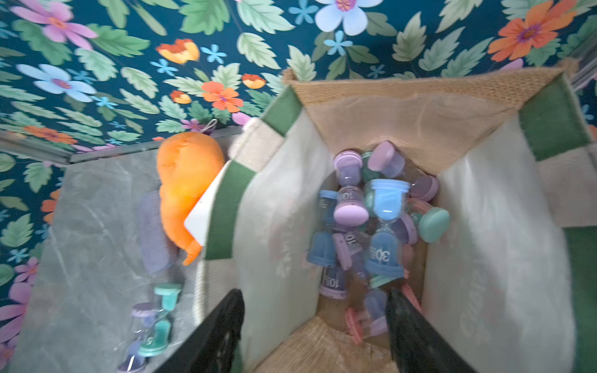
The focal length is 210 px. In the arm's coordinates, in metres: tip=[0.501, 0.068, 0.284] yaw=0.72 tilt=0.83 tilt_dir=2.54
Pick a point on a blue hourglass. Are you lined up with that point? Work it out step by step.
Blue hourglass: at (386, 226)
Going straight down, the gripper lands at: (350, 273)
Error right in the picture ≈ 0.053 m
Error up in the picture ≈ 0.056 m
Picture right, in the arm's axes = (cos(yaw), sin(yaw)) = (cos(0.72), sin(0.72)) = (0.752, 0.659)
Picture up, in the arm's axes = (-sin(yaw), cos(yaw)) = (-0.659, 0.752)
Move = error right × picture right + error up × picture up = 0.053 × (0.752, 0.659) + 0.056 × (-0.659, 0.752) = (0.003, 0.077) m
Goal = tip + move = (0.501, 0.068) + (0.003, 0.077) = (0.504, 0.145) m
Distance to move = √(0.003² + 0.077²) = 0.077 m
Lined up (within 0.02 m)? 0.077 ≥ 0.02, so no
